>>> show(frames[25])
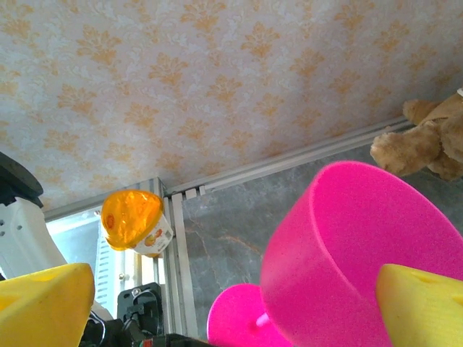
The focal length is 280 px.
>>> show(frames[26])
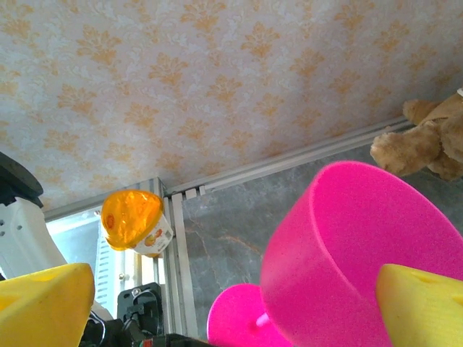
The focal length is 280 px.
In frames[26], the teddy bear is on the right.
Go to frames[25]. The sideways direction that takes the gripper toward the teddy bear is right.
